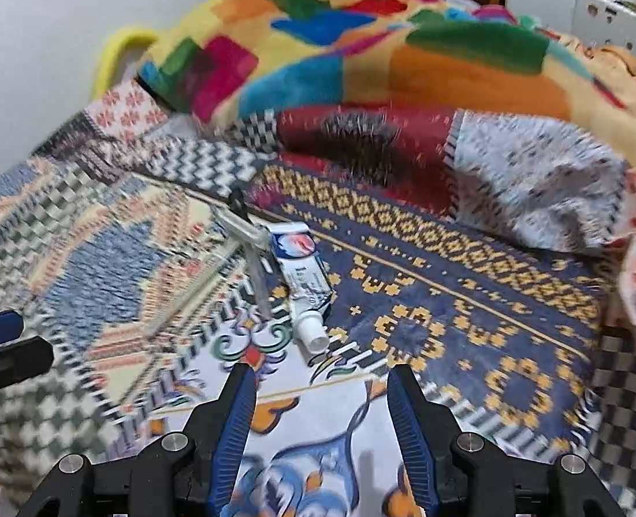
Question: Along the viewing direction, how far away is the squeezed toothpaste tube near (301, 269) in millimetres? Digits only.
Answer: 220

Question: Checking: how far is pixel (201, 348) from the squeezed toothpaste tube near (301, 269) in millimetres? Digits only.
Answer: 79

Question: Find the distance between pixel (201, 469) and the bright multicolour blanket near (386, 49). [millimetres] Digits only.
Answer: 380

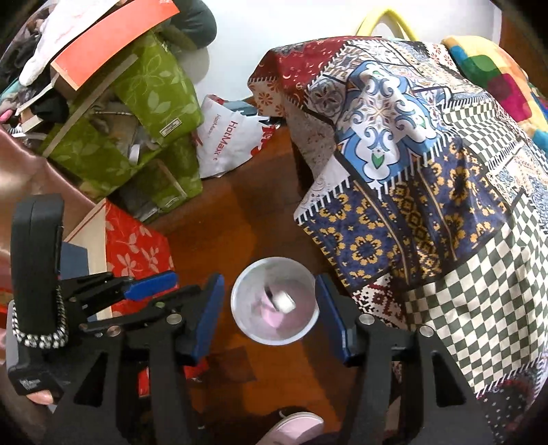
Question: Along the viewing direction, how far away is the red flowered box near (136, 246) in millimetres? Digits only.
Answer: 530

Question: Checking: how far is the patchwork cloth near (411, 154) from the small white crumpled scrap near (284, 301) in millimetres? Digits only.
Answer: 472

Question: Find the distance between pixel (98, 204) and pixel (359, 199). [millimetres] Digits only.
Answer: 648

